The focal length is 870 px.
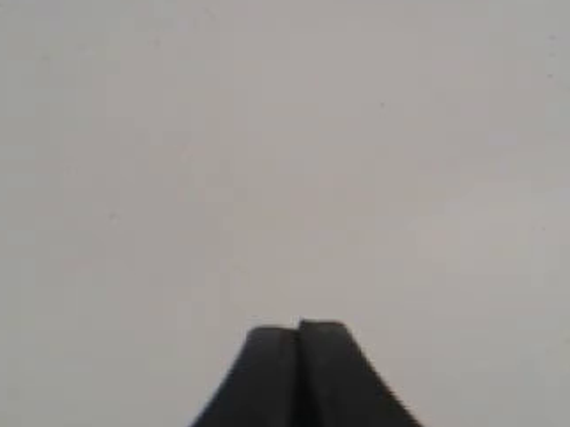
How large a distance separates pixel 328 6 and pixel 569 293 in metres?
0.194

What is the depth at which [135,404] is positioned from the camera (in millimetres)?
322

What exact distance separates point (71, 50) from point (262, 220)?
0.183 m

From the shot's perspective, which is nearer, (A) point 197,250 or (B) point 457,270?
(B) point 457,270

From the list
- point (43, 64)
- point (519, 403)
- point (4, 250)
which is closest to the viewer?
point (519, 403)

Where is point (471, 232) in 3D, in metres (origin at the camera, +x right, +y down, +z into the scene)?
(0.066, 0.007, 0.307)

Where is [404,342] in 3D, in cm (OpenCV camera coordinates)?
(4.0, 4.3, 29.2)

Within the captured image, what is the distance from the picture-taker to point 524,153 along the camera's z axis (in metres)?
0.318

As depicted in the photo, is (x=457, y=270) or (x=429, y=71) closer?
(x=457, y=270)

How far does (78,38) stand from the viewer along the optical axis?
18.72 inches

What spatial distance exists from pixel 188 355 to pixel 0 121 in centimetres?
20.1

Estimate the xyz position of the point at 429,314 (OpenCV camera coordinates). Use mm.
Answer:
(49, 34, 295)

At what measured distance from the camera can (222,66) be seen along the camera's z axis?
41.8cm

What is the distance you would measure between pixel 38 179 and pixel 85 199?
0.036 m

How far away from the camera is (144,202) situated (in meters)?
0.386

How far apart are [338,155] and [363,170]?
1.5cm

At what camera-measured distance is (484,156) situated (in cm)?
32.5

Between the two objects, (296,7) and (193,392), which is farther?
(296,7)

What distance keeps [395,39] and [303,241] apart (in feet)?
0.346

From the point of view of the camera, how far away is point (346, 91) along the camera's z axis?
37.4 cm

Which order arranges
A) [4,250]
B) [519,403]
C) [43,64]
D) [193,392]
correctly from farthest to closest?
[43,64], [4,250], [193,392], [519,403]

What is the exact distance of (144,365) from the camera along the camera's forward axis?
0.332 metres

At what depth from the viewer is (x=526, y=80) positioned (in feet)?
1.105
